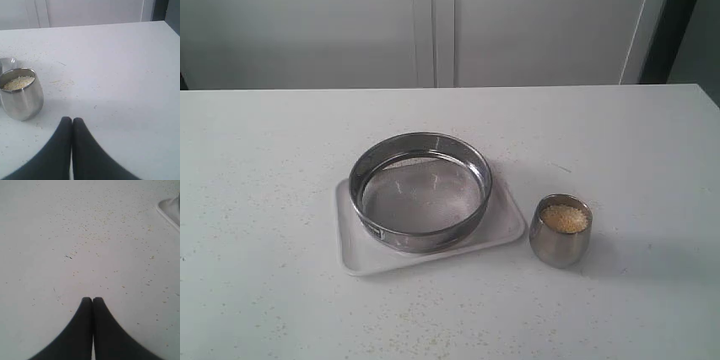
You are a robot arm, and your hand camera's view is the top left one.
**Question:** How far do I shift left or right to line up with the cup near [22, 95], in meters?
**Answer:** Left 0.077 m.

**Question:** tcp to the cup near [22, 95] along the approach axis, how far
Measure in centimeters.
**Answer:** 17.0 cm.

